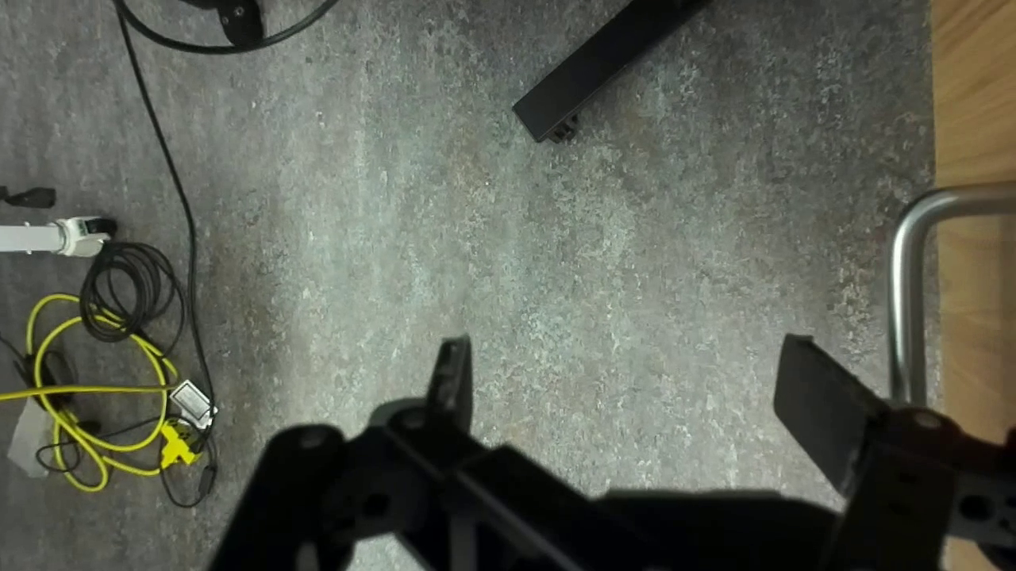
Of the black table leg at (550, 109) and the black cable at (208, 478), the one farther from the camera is the black cable.
